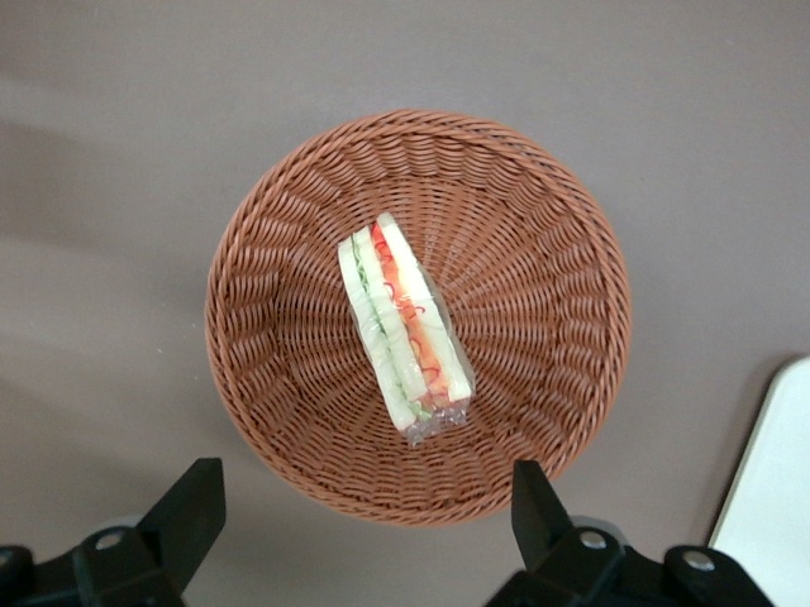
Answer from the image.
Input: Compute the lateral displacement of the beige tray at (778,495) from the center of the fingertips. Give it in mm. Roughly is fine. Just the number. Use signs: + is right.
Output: 327
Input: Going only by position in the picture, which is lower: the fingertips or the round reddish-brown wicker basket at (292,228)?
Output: the fingertips
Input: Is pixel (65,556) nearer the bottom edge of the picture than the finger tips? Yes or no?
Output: yes
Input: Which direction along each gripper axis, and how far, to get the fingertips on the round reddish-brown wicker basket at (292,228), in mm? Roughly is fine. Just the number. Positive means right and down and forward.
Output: [-70, -79, 205]
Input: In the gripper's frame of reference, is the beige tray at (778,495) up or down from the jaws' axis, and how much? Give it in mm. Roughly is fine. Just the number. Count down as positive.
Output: 144
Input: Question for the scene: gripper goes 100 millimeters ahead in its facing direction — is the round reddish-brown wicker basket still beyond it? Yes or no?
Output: yes
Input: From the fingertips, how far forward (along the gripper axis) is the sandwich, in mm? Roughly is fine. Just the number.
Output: 129
